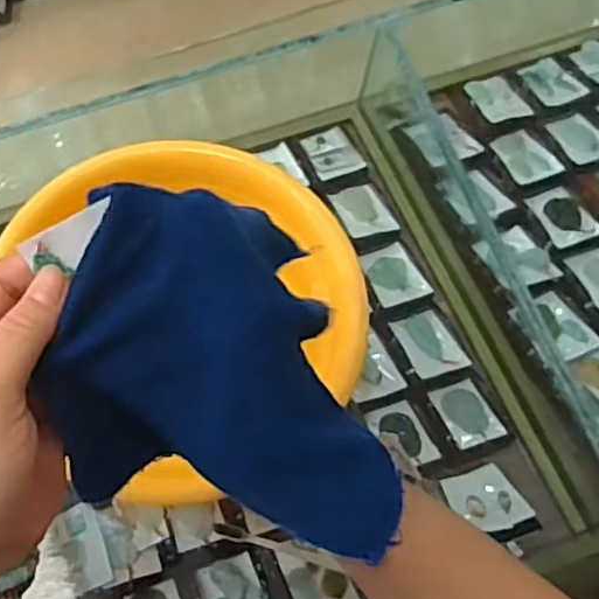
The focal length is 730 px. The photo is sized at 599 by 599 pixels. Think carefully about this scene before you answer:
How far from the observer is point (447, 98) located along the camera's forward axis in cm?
92.1

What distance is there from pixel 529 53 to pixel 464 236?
266 millimetres

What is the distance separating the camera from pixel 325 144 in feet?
2.849

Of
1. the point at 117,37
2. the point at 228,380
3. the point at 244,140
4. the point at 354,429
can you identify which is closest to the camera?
the point at 228,380

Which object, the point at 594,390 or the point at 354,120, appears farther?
the point at 354,120

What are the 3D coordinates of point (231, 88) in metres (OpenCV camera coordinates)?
(-0.080, -0.239, 0.861)

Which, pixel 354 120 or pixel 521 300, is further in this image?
pixel 354 120

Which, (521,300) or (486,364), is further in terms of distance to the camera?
(486,364)

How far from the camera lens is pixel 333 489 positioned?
0.313 m

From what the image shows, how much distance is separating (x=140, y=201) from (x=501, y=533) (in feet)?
1.646

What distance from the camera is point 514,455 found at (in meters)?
0.728

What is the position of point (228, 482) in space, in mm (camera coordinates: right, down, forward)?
(-32, 82, 321)

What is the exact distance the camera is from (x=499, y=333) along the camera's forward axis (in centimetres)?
78.2

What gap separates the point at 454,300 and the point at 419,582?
0.489m

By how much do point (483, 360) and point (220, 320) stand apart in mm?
541

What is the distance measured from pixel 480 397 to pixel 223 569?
302 mm

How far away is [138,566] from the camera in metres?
0.621

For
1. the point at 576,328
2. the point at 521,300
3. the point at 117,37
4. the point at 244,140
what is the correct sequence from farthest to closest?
the point at 117,37 > the point at 244,140 > the point at 576,328 > the point at 521,300

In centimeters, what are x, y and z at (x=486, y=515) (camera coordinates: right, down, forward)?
(16.6, 19.4, 65.7)

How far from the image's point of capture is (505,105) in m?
0.904

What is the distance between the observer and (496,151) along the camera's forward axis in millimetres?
873

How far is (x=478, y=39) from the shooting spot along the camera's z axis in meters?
0.930

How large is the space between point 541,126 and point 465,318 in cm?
25.8
